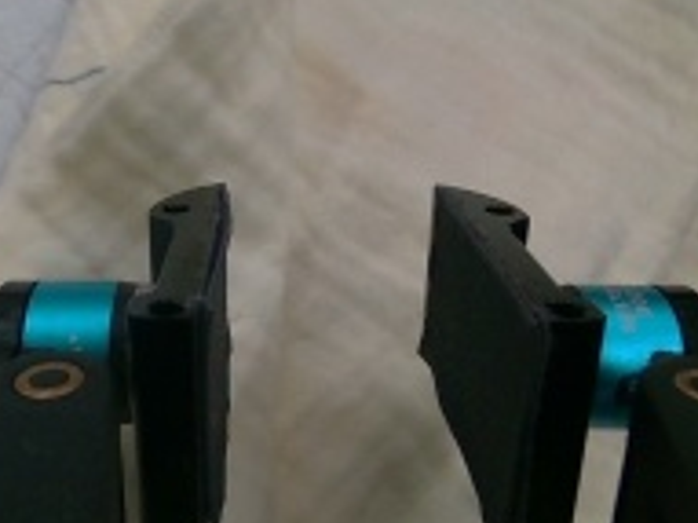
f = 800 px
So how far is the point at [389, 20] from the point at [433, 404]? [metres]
about 0.079 metres

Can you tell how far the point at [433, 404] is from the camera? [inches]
about 5.5 inches

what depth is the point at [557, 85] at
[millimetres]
about 175 millimetres

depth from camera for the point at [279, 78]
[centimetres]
about 14.3 centimetres

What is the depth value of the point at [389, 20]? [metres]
about 0.166 metres

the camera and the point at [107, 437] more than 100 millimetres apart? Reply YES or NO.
NO

